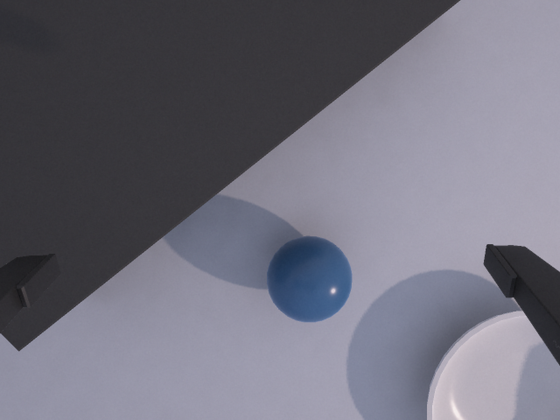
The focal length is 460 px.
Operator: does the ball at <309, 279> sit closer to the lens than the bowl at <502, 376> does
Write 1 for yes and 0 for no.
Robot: 1
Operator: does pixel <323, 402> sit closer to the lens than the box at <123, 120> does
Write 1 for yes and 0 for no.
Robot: 0
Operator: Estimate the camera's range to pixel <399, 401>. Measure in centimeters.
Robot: Depth: 26.5 centimeters.
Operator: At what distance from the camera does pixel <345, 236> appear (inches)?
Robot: Depth: 9.9 inches.
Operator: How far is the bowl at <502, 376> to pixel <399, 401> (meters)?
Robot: Best guess: 0.062 meters.
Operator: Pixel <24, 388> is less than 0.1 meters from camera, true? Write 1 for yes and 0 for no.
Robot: 0
